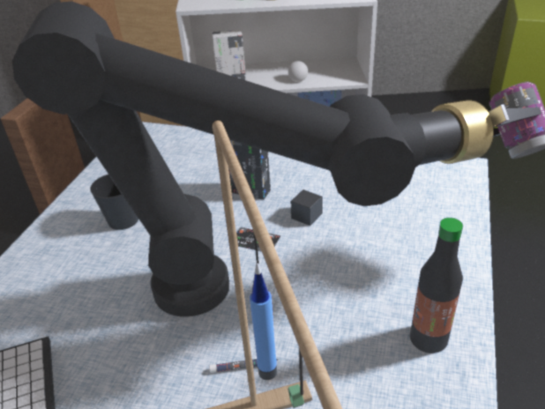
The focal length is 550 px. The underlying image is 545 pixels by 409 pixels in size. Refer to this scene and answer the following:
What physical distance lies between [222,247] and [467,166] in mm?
581

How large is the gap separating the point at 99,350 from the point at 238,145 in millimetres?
457

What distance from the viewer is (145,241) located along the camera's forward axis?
1065 millimetres

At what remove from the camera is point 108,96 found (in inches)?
26.46

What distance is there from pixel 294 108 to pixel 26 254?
0.66 m

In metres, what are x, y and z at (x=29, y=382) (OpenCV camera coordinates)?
(-0.350, 0.256, 0.806)

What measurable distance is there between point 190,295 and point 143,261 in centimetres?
16.7

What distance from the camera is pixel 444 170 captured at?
120.0 cm

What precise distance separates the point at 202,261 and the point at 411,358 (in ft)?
1.15

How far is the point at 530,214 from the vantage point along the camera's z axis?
2.48 m

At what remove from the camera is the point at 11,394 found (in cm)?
79.0

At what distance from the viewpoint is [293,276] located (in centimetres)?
96.7

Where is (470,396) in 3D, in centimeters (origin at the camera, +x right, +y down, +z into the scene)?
(28.0, 27.2, 75.7)

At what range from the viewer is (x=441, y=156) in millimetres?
723

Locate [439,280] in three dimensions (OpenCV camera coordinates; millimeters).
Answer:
(227, 104, 732)

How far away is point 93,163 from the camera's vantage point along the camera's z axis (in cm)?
129.3

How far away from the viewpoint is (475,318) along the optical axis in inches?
34.12
